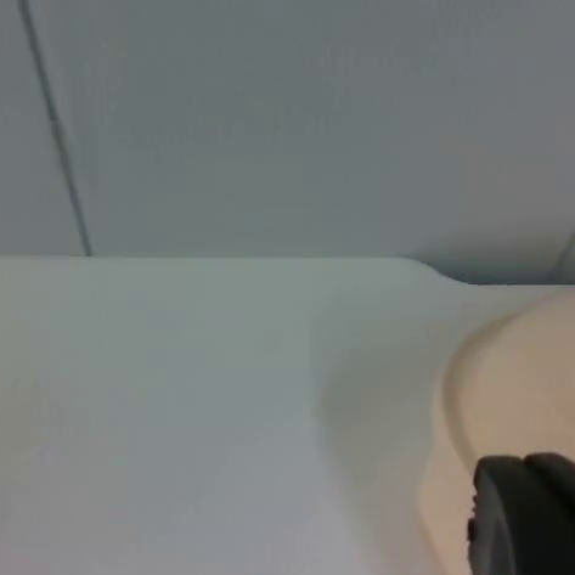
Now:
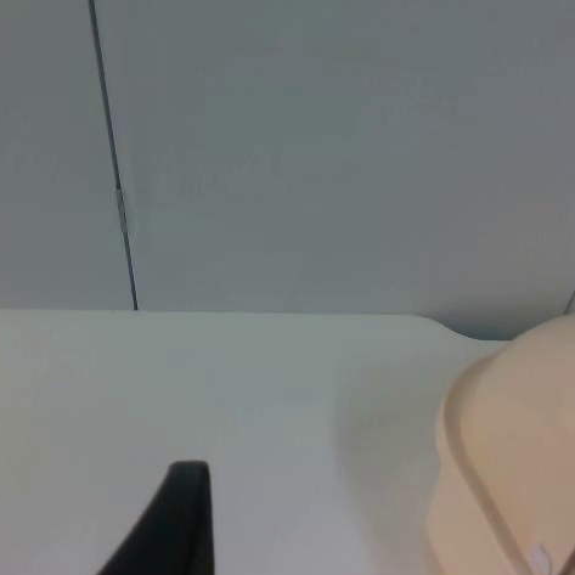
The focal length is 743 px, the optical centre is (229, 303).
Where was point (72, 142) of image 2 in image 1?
out of view
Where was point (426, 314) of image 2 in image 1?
[413, 253]
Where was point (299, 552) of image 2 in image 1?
[272, 531]
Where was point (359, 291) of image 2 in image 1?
[339, 229]
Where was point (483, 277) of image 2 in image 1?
[479, 213]
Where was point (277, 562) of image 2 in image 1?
[248, 542]
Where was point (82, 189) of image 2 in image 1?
[12, 117]
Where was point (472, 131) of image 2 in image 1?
[476, 47]
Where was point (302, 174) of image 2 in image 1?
[274, 99]
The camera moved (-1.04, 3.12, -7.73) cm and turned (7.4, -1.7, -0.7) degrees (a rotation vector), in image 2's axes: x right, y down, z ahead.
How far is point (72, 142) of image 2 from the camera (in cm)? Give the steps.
Same point in image 1: out of view, so can't triangulate
Estimated depth ~ 55.6 cm
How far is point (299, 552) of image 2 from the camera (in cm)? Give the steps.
Same point in image 1: (272, 531)
Lens distortion: small
Without the rotation = (272, 531) rotated by (-7.4, 1.7, 0.7) degrees = (293, 642)
Shift in y = 642 - 552 = 90 px
Pixels from centre = 642 - 303 = 339 px
Depth = (focal length * move down - pixels from centre * move ahead) / shift = (743 * 3.12 - 339 * (-7.73)) / 90 = (2318.16 - (-2620.47)) / 90 = 4938.63 / 90 = 54.9 cm
